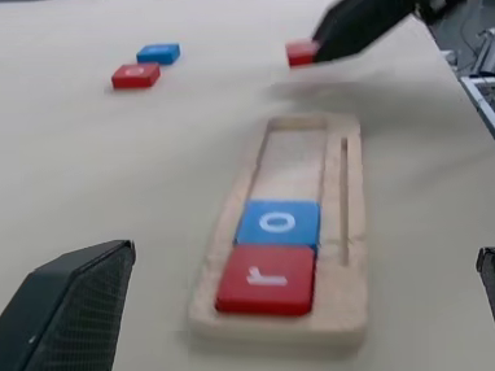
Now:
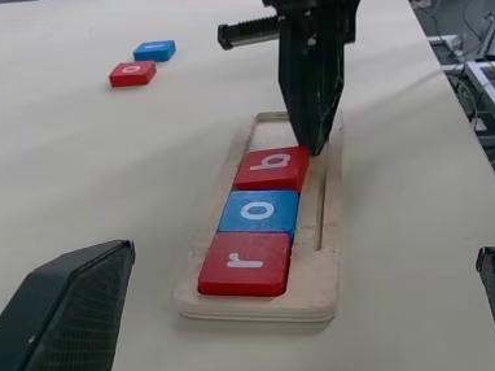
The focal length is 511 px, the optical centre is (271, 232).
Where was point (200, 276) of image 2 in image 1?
[217, 293]
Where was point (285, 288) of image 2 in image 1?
[311, 307]
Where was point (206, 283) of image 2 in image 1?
[225, 300]
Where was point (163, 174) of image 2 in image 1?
[172, 181]
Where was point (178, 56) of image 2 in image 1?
[183, 59]
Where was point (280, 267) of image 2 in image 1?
[305, 284]
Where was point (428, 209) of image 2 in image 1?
[455, 225]
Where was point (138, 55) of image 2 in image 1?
[141, 57]
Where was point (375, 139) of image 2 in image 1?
[393, 150]
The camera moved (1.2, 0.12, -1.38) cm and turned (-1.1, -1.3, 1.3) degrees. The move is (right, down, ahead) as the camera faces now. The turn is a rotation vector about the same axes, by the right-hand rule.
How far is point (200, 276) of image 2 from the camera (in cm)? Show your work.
Match in image 1: (217, 293)
Lens distortion: small
With the camera's turn undone = (217, 293) rotated by (1.1, 1.3, -1.3) degrees = (230, 284)
Shift in x = 230 - 200 = 30 px
Pixels from centre = 230 - 271 = -41 px
Depth = (focal length · move right - pixels from centre · move ahead) / shift = (511 · 1.2 - (-41) · (-1.38)) / 30 = (613.2 - 56.58) / 30 = 556.62 / 30 = 18.6 cm
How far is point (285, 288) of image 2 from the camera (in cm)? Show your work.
Match in image 1: (311, 307)
Lens distortion: small
With the camera's turn undone = (311, 307) rotated by (1.1, 1.3, -1.3) degrees = (324, 296)
Shift in x = 324 - 285 = 39 px
Pixels from centre = 324 - 271 = 53 px
Depth = (focal length · move right - pixels from centre · move ahead) / shift = (511 · 1.2 - 53 · (-1.38)) / 39 = (613.2 - (-73.14)) / 39 = 686.34 / 39 = 17.6 cm
